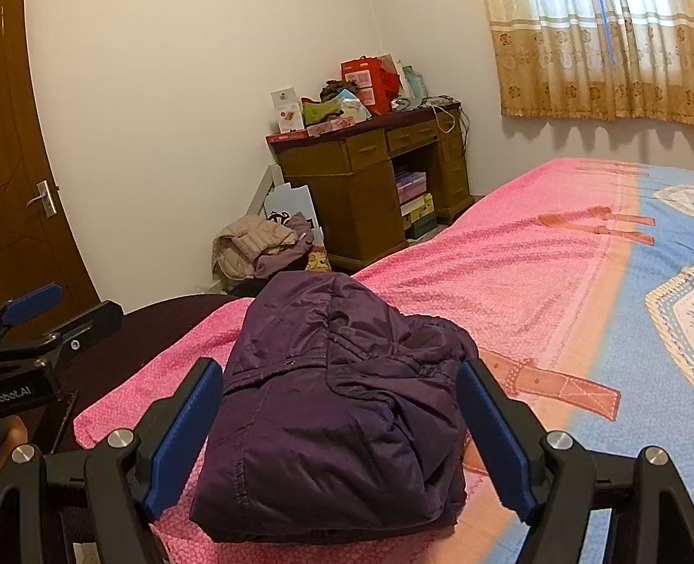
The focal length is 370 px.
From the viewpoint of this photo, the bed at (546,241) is 23.4 inches away.
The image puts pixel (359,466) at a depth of 6.6 inches.
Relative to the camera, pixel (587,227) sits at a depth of 24.1 inches.
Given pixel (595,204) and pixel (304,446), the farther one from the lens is pixel (595,204).
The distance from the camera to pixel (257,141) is 70.9 inches.
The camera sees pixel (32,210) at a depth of 42.2 inches.
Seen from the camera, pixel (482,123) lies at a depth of 79.7 inches.
